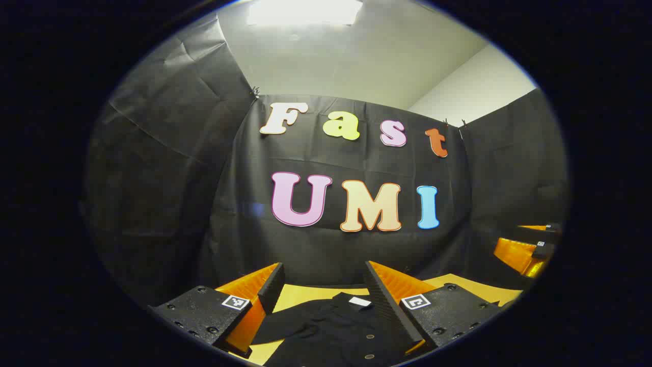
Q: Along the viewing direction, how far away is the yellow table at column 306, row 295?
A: 20.0 in
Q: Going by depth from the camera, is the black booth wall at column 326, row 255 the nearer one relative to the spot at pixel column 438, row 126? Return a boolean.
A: true
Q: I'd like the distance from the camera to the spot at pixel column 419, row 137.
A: 36.9 in
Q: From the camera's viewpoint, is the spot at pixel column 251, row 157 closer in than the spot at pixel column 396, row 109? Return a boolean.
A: true
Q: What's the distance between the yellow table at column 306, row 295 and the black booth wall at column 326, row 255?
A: 9.8 in
